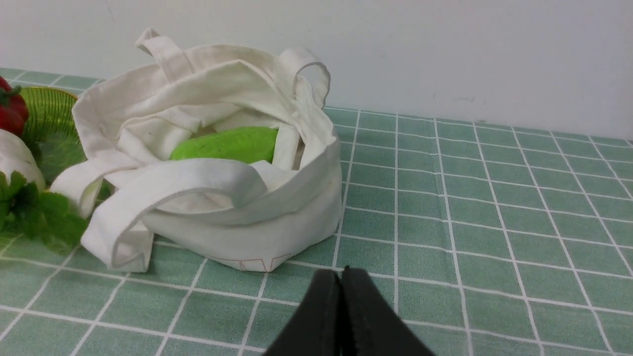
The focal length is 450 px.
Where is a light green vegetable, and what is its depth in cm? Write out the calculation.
Pixel: (243, 144)
Opposite edges: (177, 145), (274, 145)
Span in the image = 274 - 177 = 97 px
True span ≈ 9.0 cm
Depth = focal length * true span / span in the image = 450 * 9.0 / 97 = 41.8 cm
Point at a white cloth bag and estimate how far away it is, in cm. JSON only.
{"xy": [243, 211], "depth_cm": 29.0}
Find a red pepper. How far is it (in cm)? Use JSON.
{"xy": [14, 111], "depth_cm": 40.5}
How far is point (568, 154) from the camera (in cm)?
56.8
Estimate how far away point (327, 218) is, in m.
0.365
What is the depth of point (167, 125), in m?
0.406
